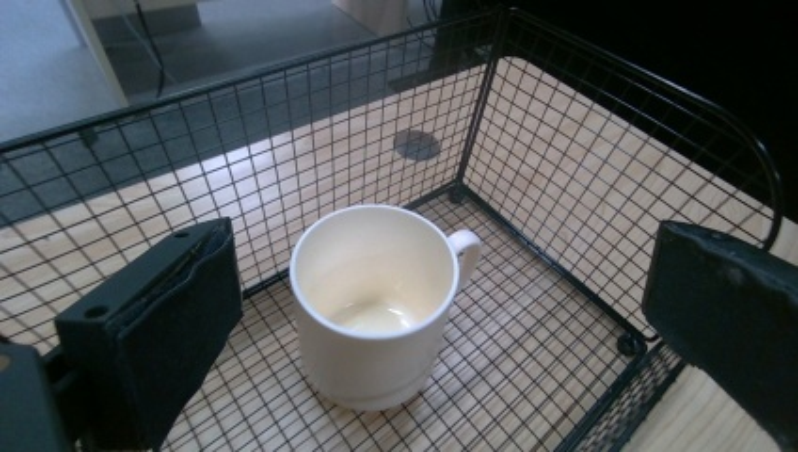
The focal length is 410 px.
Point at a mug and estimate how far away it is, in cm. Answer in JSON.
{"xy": [381, 272], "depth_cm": 27.1}
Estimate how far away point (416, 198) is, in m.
0.376
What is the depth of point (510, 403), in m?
0.260
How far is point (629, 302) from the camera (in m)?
0.319
